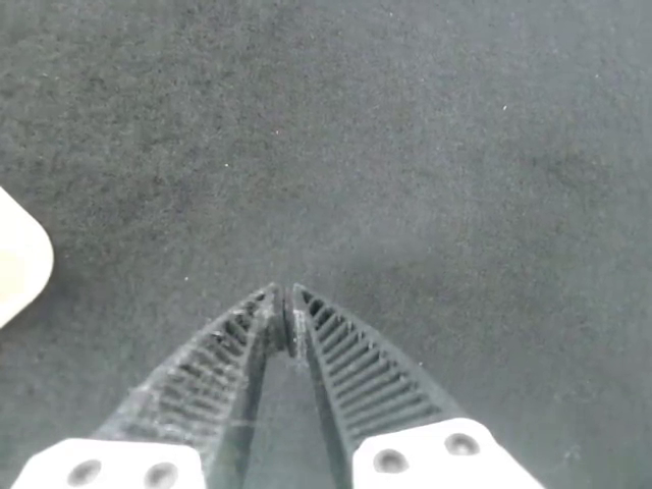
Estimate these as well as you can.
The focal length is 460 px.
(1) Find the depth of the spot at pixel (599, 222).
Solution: 0.192 m
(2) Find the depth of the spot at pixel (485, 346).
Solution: 0.176 m
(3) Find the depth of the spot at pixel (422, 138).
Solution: 0.187 m
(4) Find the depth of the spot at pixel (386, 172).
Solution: 0.182 m
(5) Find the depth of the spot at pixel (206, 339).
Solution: 0.108 m
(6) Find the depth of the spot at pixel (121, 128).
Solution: 0.171 m
